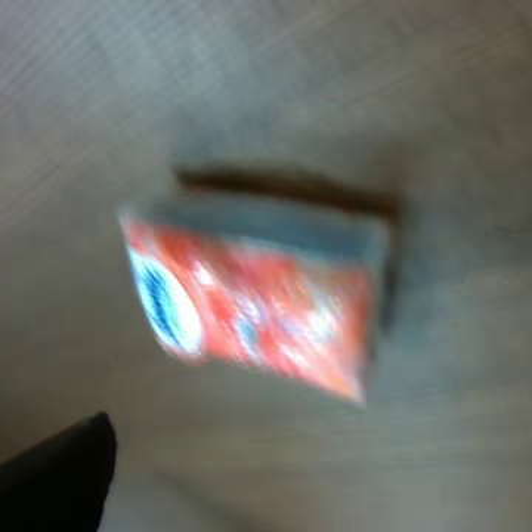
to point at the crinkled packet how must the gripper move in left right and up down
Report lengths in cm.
2.0 cm to the left and 1.9 cm up.
